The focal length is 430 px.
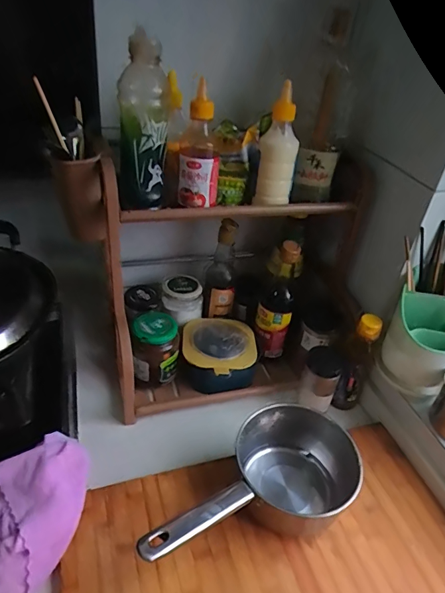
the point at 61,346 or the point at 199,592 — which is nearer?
the point at 199,592

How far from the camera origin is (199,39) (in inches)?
26.15

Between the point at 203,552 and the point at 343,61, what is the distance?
0.681 meters

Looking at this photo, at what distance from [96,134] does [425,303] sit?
1.768 ft

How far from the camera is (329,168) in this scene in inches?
25.94

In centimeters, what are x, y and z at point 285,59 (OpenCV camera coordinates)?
(10.6, -40.0, 72.5)

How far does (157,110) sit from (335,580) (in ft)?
2.018

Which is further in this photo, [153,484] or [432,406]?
[432,406]

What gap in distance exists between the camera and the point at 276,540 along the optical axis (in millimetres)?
511

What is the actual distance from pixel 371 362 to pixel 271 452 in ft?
0.740

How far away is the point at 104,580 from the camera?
464 mm

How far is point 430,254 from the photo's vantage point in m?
0.634

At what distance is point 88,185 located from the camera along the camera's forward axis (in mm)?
579

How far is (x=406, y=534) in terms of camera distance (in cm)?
55.0

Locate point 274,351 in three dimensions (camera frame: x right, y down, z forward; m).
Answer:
(0.089, 0.094, 0.736)

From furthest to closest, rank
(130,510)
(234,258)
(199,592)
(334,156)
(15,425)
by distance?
(234,258)
(334,156)
(15,425)
(130,510)
(199,592)

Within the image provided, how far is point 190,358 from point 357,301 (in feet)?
0.981

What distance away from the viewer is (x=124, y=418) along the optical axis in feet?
2.018

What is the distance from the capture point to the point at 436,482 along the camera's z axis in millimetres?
604

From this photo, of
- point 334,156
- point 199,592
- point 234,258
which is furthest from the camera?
point 234,258

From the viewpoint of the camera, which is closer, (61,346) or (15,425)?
(15,425)

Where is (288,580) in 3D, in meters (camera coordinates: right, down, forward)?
(0.074, 0.319, 0.487)

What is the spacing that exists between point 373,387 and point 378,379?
16 millimetres
